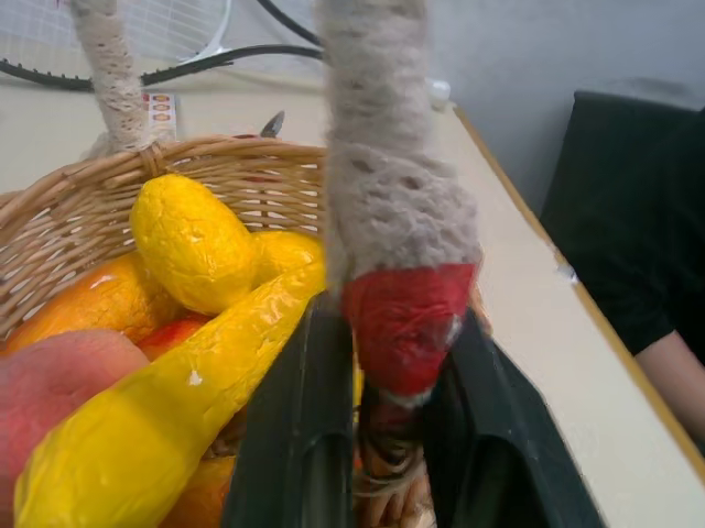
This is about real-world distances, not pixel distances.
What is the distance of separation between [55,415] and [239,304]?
0.067 m

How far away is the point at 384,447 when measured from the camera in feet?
0.241

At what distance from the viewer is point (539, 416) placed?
0.061 meters

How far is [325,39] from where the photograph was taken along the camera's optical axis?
0.069 m

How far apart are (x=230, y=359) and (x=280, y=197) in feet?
0.392

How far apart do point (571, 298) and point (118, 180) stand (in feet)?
1.067

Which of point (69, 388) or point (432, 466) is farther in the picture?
point (69, 388)

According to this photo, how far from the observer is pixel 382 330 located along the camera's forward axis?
6.2 cm

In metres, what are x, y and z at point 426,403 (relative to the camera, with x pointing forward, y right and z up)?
(0.068, 0.013, -0.022)

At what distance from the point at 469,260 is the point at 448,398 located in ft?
0.067

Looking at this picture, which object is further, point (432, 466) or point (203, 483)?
point (203, 483)

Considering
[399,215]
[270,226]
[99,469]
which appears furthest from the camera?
[270,226]

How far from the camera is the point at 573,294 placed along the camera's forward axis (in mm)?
348

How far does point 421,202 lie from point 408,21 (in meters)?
0.028

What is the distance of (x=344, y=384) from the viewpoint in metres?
0.060

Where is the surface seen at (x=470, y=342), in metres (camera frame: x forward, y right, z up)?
(0.068, 0.020, -0.013)

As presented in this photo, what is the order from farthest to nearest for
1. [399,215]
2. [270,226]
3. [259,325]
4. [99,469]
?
[270,226]
[259,325]
[99,469]
[399,215]

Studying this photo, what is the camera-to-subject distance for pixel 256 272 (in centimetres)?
19.7

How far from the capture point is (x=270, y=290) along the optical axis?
0.163 meters

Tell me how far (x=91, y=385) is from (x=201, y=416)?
0.044 m

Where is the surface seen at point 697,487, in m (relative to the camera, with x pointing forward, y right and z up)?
(0.221, 0.181, -0.116)

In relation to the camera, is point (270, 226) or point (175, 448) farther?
point (270, 226)

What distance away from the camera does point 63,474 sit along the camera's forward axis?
0.343 ft
